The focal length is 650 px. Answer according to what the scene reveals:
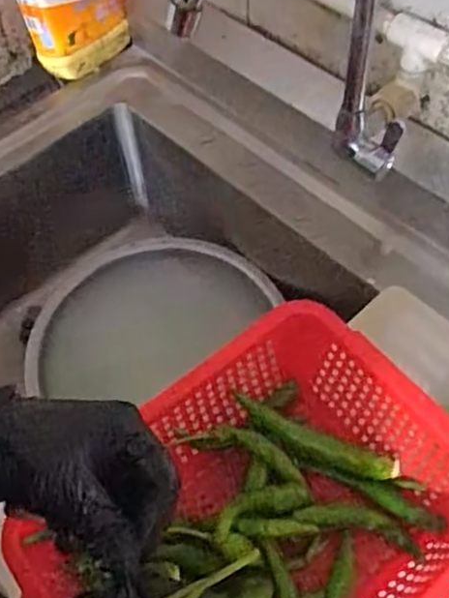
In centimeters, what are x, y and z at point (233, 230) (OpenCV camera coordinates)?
(1.2, -9.5, 89.4)

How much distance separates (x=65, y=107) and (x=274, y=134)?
0.304m

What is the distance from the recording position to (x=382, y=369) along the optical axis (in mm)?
514

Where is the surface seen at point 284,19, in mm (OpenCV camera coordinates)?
(66, -310, 711)

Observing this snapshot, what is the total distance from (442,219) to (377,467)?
285mm

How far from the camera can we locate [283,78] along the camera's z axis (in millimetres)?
797

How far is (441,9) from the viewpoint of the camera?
565mm

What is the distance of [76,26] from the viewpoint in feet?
2.810

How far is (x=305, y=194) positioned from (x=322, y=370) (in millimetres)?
277

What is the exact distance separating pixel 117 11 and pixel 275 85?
0.841 ft

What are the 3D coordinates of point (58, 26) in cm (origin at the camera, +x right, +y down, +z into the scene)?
(-22.3, -36.6, 85.2)

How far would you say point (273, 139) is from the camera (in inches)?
30.77

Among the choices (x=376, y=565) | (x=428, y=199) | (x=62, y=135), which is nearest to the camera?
(x=376, y=565)

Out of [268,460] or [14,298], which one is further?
[14,298]

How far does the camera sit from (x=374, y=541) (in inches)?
20.75

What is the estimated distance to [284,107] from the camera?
0.766 metres

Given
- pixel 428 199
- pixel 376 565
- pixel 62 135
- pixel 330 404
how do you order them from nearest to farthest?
pixel 376 565
pixel 330 404
pixel 428 199
pixel 62 135

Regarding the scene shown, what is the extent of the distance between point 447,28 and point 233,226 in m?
0.396

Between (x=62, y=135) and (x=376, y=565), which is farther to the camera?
(x=62, y=135)

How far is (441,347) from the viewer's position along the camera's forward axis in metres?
0.629

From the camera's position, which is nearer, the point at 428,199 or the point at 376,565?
the point at 376,565

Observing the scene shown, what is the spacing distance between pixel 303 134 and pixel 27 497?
535 millimetres

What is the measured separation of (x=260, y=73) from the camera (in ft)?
2.686
